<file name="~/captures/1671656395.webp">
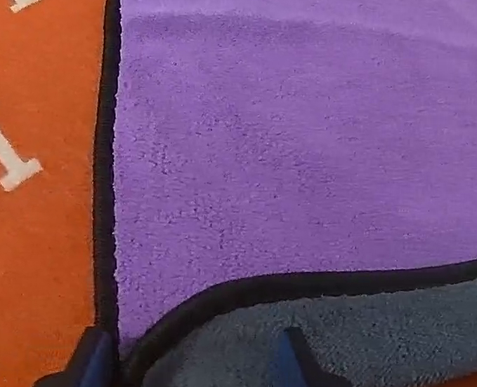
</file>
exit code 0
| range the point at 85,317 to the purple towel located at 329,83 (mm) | 134 |
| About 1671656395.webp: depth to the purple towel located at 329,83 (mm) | 180 |
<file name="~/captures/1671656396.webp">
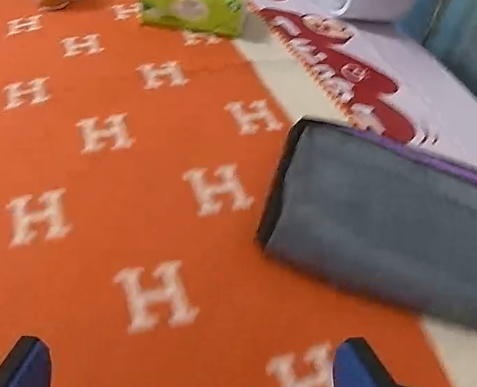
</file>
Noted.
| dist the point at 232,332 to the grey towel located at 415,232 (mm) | 182 |
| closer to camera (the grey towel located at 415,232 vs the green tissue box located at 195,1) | grey towel |
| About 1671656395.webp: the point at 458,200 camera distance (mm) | 171 |
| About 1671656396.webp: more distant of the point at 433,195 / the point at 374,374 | point at 433,195 |
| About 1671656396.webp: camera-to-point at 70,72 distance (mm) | 443 |
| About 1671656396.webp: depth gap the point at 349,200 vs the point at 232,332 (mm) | 82 |
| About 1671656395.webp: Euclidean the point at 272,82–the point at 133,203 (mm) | 77 |
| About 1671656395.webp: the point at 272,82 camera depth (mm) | 174 |
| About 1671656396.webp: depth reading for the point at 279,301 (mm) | 300 |
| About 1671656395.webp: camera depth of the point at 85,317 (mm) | 131 |
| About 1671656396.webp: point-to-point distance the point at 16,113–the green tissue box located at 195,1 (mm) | 257 |
